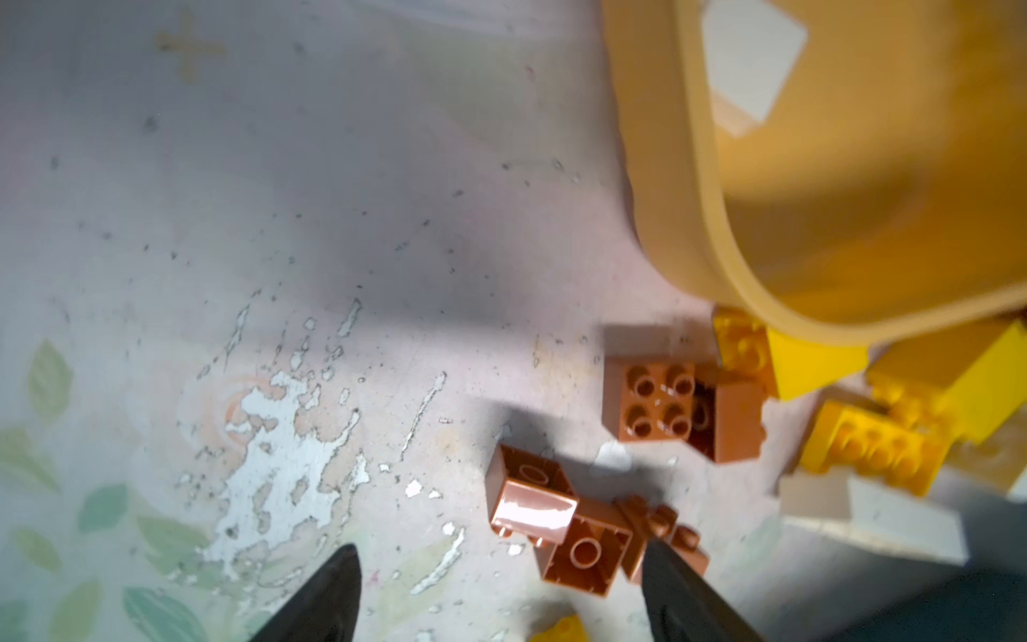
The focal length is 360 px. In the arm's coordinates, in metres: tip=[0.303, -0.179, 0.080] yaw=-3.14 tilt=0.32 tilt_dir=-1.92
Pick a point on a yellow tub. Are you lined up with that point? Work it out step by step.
Yellow tub: pixel (847, 221)
Where the gripper would land: (480, 438)
Offset right in the picture ≈ 0.164 m
Offset up in the picture ≈ 0.091 m
Picture right, in the arm's axes = (cos(yaw), sin(yaw)) = (cos(-3.14), sin(-3.14)) = (-1.000, -0.002)
Picture up, in the arm's axes = (-sin(yaw), cos(yaw)) = (0.002, -1.000)
Move = offset right × picture right + offset up × picture up = 0.164 × (-1.000, -0.002) + 0.091 × (0.002, -1.000) = (-0.164, -0.091) m
Goal = tip + move = (0.303, -0.179) + (-0.164, -0.091) = (0.139, -0.270) m
Length of the move = √((-0.164)² + (-0.091)²) = 0.188 m
Lined up (within 0.02 m)? 0.188 ≥ 0.02, so no
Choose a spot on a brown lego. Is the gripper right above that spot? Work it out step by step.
Brown lego: pixel (529, 491)
Where the gripper would land: (480, 438)
Offset right in the picture ≈ 0.016 m
Offset up in the picture ≈ -0.008 m
Picture right, in the arm's axes = (cos(yaw), sin(yaw)) = (cos(-3.14), sin(-3.14)) = (-1.000, -0.002)
Picture up, in the arm's axes = (-sin(yaw), cos(yaw)) = (0.002, -1.000)
Move = offset right × picture right + offset up × picture up = 0.016 × (-1.000, -0.002) + (-0.008) × (0.002, -1.000) = (-0.016, 0.008) m
Goal = tip + move = (0.303, -0.179) + (-0.016, 0.008) = (0.287, -0.171) m
Length of the move = √((-0.016)² + 0.008²) = 0.018 m
Lined up (within 0.02 m)? 0.018 < 0.02, so yes
